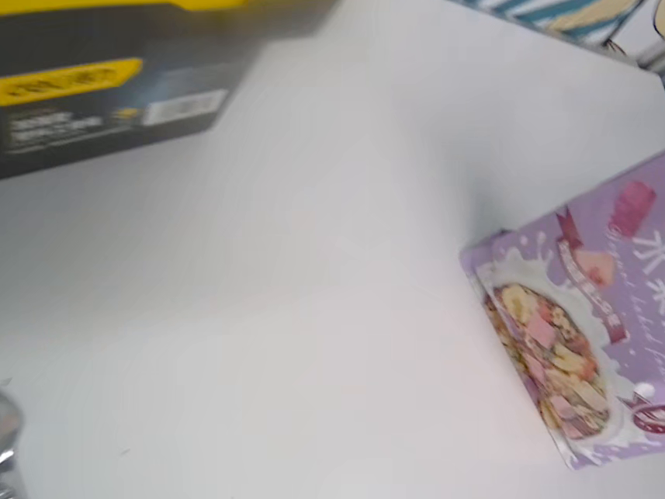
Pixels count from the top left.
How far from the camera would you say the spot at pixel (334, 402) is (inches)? 11.6 inches
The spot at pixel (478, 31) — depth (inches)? 19.8 inches
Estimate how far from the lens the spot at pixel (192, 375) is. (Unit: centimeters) 25.8 centimeters
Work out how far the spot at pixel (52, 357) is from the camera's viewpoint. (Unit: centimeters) 22.8 centimeters
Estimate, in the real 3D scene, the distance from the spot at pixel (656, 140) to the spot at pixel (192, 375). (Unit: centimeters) 61.0 centimeters
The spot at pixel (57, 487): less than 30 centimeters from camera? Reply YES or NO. YES
